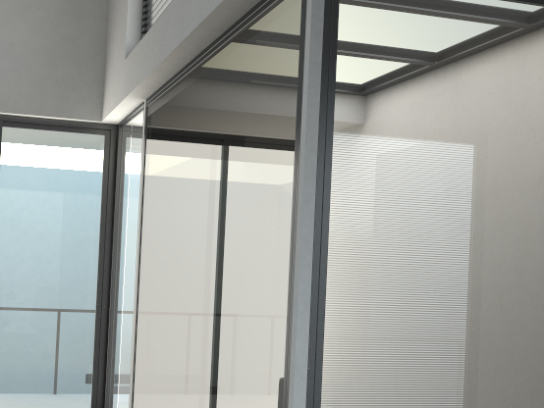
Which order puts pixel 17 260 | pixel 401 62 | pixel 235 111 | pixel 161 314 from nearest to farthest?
pixel 401 62, pixel 235 111, pixel 161 314, pixel 17 260

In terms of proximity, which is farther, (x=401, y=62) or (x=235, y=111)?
(x=235, y=111)

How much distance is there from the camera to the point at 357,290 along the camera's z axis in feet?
10.7

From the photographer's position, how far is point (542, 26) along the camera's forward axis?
3.57 metres

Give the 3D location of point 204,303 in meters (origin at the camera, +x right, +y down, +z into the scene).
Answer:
(-0.35, 0.51, 4.44)

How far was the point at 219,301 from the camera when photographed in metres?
4.18

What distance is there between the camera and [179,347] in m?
4.92

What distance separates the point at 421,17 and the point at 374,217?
0.79 meters

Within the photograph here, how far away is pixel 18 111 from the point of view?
7277 mm

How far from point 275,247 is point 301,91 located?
0.63 m

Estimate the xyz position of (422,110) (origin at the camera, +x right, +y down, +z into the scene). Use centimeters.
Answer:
(57, -36, 338)

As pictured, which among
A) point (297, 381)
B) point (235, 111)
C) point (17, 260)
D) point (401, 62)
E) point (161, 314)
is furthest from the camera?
point (17, 260)

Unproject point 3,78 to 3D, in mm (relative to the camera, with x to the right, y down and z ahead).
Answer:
(-2254, -1051, 7253)

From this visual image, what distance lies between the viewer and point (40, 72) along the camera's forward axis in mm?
7355

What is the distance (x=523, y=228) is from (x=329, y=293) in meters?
0.86

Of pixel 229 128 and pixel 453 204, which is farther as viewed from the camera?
pixel 229 128

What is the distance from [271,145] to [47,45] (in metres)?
4.39

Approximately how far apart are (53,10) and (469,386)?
5356 mm

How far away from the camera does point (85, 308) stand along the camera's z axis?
7506mm

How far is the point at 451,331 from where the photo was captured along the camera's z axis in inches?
133

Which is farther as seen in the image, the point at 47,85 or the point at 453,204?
the point at 47,85

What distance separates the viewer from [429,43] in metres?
3.40

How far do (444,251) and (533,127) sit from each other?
0.63 meters
